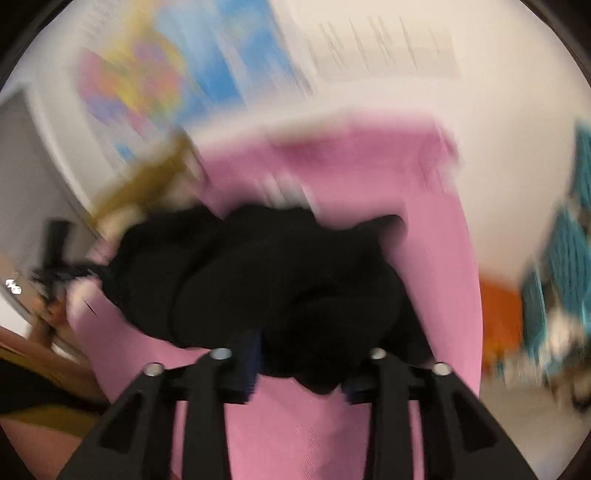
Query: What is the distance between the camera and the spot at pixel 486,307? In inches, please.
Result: 17.3 inches.
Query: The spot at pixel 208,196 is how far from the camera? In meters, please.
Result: Around 0.529 meters.
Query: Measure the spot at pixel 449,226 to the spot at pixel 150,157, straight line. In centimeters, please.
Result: Estimated: 65.0 centimeters.
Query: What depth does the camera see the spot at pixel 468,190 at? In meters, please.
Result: 0.369 meters from the camera.
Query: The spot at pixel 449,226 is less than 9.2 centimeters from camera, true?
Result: Nope
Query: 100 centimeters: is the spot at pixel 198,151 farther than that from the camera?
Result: Nope
